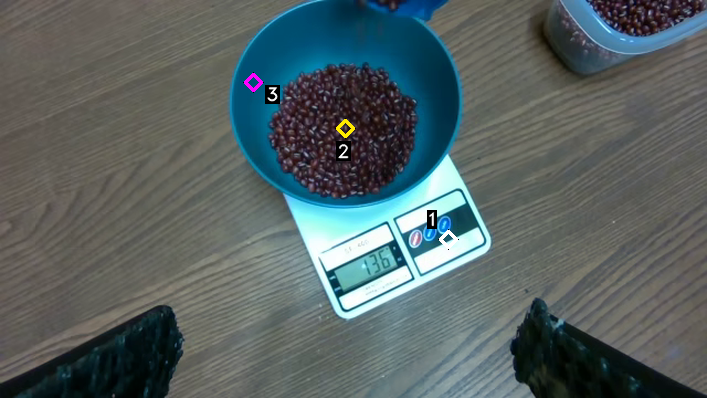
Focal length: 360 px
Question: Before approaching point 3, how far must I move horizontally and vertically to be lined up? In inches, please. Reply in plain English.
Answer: Aligning the claw with point 3 in the gripper's frame takes 3 inches to the left and 1 inch up.

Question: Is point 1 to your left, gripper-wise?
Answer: Nope

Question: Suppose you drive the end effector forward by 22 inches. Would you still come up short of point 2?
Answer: Nope

